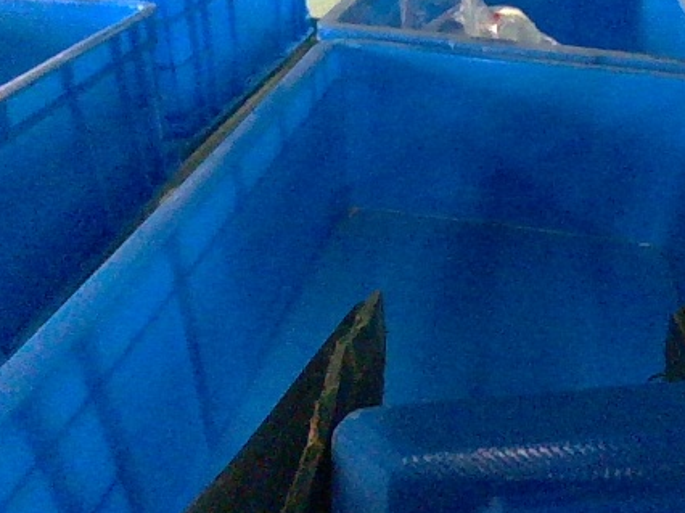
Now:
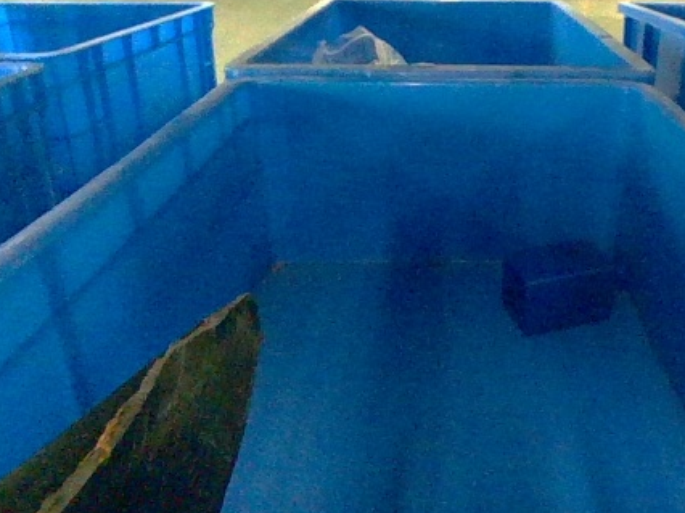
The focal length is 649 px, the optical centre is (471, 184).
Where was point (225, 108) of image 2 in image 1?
[317, 74]
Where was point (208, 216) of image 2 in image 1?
[297, 177]
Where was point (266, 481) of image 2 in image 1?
hidden
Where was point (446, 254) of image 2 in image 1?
[507, 220]
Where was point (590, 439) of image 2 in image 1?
hidden
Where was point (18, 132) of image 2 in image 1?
[133, 69]
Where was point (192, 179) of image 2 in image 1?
[285, 148]
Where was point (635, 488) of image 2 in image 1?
hidden
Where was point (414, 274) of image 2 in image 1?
[475, 235]
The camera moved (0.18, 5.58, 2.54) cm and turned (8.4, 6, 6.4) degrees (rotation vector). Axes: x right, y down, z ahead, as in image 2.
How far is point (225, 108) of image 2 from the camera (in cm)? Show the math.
In image 1: (317, 74)
Lens distortion: small
With the camera's turn undone = (317, 74) rotated by (-8.4, -6, -6.4) degrees = (239, 190)
Shift in y = 190 − 108 = 82 px
Pixels from centre = 190 − 184 = 6 px
Depth = (focal length × move down − pixels from centre × move ahead) / shift = (649 × 5.58 − 6 × 2.54) / 82 = (3621.42 − 15.24) / 82 = 3606.18 / 82 = 44.0 cm
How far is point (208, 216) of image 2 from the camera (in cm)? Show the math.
In image 1: (297, 177)
Lens distortion: small
With the camera's turn undone = (297, 177) rotated by (-8.4, -6, -6.4) degrees = (225, 298)
Shift in y = 298 − 216 = 82 px
Pixels from centre = 298 − 184 = 114 px
Depth = (focal length × move down − pixels from centre × move ahead) / shift = (649 × 5.58 − 114 × 2.54) / 82 = (3621.42 − 289.56) / 82 = 3331.86 / 82 = 40.6 cm
